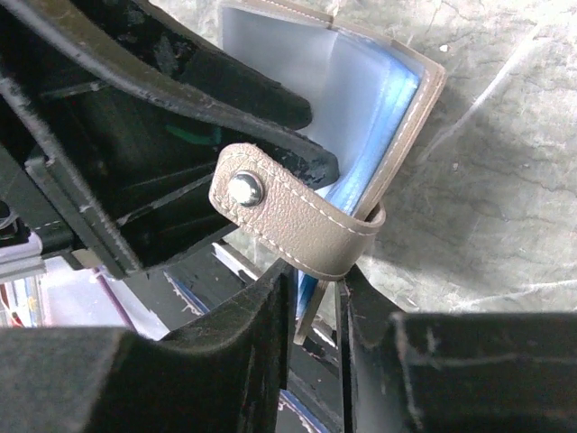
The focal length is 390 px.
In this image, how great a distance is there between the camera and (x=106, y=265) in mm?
135

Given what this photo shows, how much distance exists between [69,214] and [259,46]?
0.352 ft

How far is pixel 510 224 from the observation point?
0.435 ft

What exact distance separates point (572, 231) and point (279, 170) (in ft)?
0.324

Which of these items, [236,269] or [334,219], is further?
[236,269]

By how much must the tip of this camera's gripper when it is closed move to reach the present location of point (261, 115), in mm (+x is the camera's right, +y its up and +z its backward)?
(-22, 63, -28)

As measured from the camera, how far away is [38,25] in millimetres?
88

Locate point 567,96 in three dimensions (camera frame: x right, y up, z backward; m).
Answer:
(0.087, 0.038, -0.113)

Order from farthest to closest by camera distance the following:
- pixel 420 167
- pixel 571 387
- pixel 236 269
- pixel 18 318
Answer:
pixel 18 318 > pixel 236 269 > pixel 420 167 > pixel 571 387

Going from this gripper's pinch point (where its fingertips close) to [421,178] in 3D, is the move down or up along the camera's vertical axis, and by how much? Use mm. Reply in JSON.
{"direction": "up", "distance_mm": 34}

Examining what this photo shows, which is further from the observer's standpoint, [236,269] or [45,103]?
[236,269]

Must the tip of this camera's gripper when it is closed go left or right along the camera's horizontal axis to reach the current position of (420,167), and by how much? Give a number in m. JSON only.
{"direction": "right", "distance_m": 0.043}

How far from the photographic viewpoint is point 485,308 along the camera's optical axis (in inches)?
5.73

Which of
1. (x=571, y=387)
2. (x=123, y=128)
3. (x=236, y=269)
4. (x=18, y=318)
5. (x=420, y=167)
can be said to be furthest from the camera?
(x=18, y=318)

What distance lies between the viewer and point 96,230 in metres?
0.125

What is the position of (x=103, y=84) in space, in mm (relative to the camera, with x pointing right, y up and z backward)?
(-49, 35, -109)

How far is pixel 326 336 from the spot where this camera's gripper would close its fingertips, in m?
0.085

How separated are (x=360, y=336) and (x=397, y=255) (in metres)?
0.109

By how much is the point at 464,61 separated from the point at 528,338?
0.130 metres

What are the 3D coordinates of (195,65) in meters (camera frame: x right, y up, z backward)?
(-0.036, 0.059, -0.157)

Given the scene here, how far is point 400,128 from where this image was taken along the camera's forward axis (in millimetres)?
105

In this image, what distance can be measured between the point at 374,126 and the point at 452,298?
3.32 inches

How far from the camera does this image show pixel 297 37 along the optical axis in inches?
6.70

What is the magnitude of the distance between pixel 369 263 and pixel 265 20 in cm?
11.9

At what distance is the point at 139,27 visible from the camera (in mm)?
143

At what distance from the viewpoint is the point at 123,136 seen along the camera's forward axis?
0.402 ft
